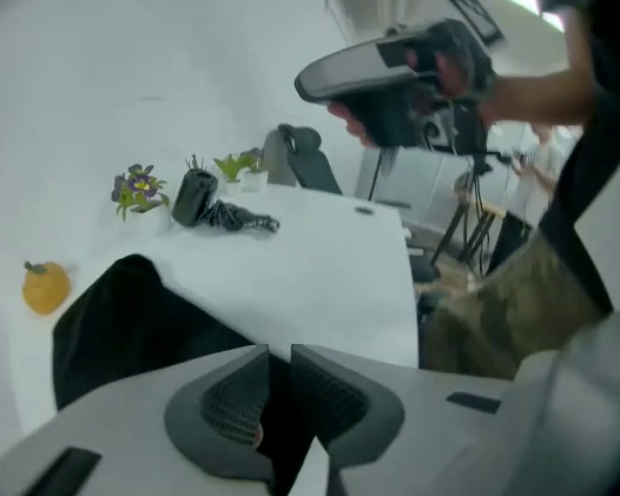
1. Compute the depth difference, the spot at pixel (x=322, y=130) minus the spot at pixel (x=365, y=263). Reply in plain English.
How much farther the spot at pixel (x=322, y=130) is than the spot at pixel (x=365, y=263) from the camera: 103.1 cm.
2. Verify: the spot at pixel (x=353, y=169) has smaller depth from the camera than the spot at pixel (x=118, y=246).
Nope
3. Not the pixel distance, the real one: how far is the spot at pixel (x=365, y=263) from the spot at pixel (x=331, y=253)? Reply in plain English.
The straight-line distance between the spot at pixel (x=365, y=263) and the spot at pixel (x=331, y=253) is 6.4 cm.
4. Please identify which of the spot at pixel (x=308, y=381) and the spot at pixel (x=331, y=253) is nearest the camera. Reply in plain English.
Looking at the spot at pixel (x=308, y=381) and the spot at pixel (x=331, y=253), what sits nearer the lens is the spot at pixel (x=308, y=381).
5. i need the depth for the spot at pixel (x=251, y=108)
Reply in plain English.
The spot at pixel (x=251, y=108) has a depth from the camera of 58.6 cm.
